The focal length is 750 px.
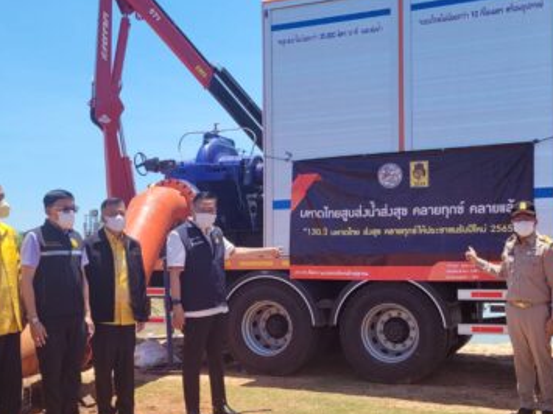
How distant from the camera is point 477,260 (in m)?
6.60

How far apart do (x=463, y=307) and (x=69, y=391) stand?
13.6ft

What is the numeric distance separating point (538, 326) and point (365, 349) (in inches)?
88.2

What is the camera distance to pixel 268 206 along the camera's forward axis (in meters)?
8.54

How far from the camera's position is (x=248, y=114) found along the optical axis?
34.6 ft

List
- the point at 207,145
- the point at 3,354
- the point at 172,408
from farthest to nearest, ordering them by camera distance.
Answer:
the point at 207,145
the point at 172,408
the point at 3,354

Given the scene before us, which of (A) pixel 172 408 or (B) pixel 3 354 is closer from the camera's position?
(B) pixel 3 354

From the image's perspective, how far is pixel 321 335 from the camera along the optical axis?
8402 mm

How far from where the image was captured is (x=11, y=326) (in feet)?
17.5

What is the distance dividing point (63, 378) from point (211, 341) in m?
1.22

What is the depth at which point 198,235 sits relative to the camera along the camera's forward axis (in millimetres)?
6176

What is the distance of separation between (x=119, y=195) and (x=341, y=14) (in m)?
4.32

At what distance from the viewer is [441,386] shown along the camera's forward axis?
777cm

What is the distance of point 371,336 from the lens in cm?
797

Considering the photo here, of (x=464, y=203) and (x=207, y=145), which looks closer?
(x=464, y=203)

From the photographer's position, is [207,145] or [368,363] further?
[207,145]

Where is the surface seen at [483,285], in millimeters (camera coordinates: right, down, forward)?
(2094, 796, 7509)

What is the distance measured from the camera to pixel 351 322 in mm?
7952

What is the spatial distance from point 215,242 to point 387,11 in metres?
3.28

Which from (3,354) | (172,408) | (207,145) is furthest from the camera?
(207,145)

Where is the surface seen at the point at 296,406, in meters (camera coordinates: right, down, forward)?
(0.19, 1.84, 6.82)

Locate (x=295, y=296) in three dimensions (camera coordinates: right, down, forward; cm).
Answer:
(21, 99, 826)

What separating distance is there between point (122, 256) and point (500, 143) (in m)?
3.80
